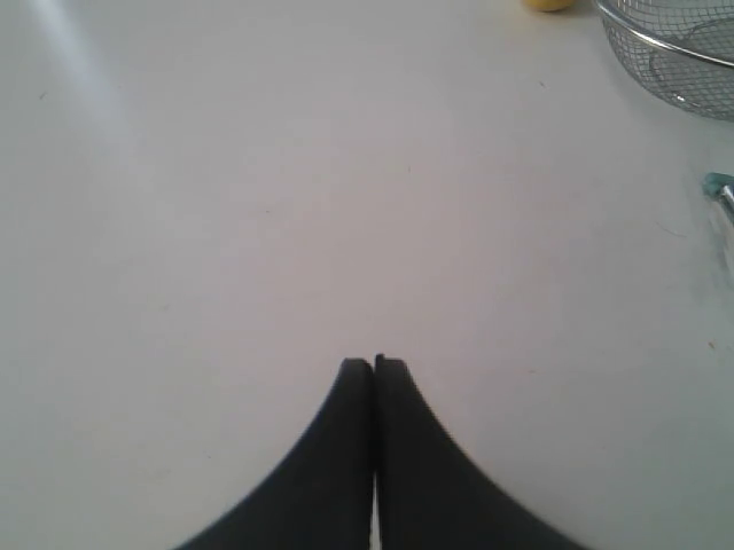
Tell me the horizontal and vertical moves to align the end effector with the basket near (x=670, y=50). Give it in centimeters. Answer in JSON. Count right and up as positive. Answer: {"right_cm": 15.3, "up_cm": 6.5}
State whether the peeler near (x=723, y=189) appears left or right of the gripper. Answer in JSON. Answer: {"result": "right"}
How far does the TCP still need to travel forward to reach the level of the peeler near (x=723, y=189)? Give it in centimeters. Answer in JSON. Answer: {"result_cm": 18.8}
